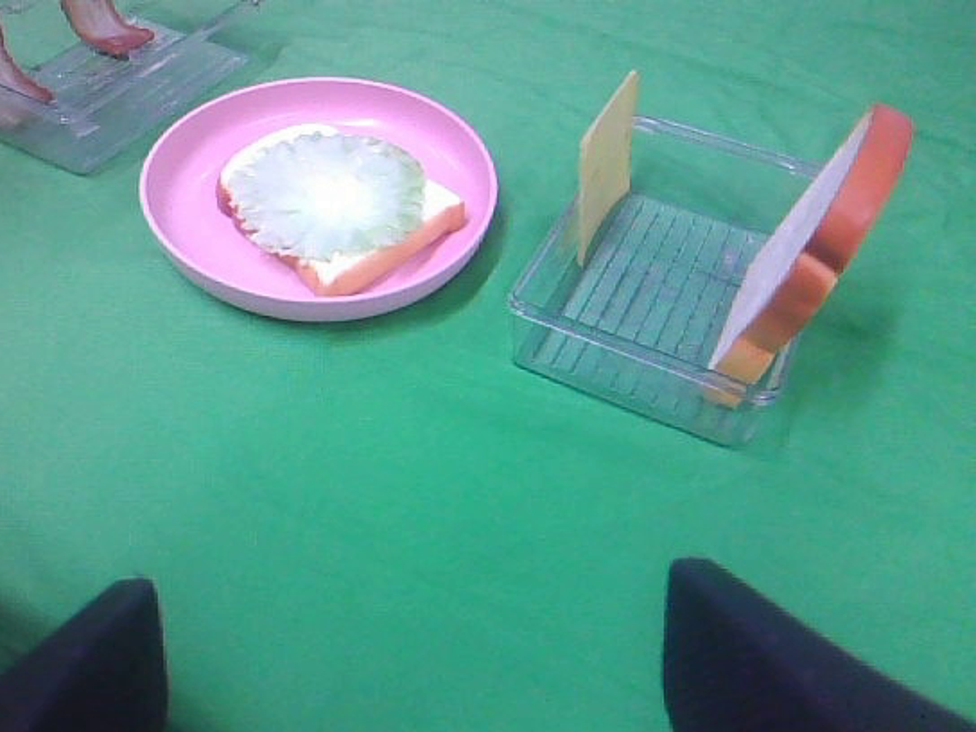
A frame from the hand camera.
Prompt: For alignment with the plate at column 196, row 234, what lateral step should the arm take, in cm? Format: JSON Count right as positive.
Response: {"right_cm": -11.0}

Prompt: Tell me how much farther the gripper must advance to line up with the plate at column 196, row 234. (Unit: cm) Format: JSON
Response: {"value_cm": 41.8}

